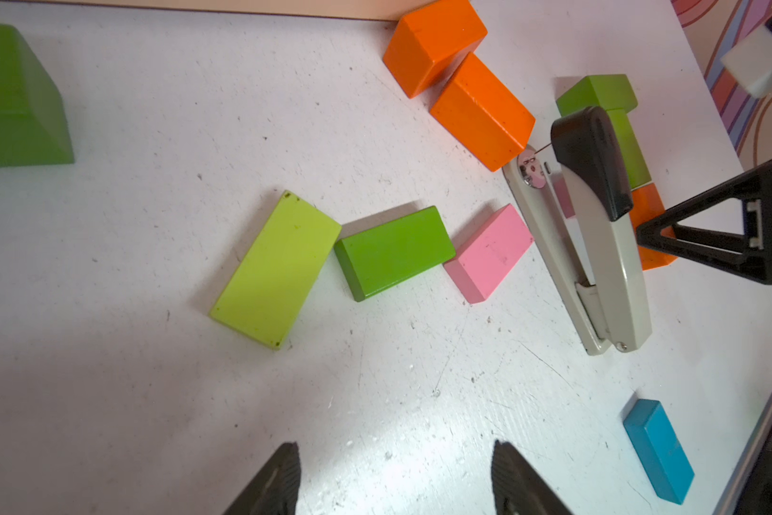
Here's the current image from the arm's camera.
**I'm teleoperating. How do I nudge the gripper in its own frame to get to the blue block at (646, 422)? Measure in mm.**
right: 175, then down: 93, then forward: 92

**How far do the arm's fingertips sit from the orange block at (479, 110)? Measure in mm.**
182

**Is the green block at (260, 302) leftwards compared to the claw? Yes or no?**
yes

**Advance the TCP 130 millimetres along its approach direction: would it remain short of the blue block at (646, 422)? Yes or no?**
no

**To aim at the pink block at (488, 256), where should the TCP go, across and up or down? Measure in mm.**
right: 55, then up: 16

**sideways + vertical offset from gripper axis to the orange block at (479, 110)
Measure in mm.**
right: 51, then up: 87

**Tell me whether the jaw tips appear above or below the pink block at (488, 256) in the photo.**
below

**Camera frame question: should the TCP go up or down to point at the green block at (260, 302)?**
up

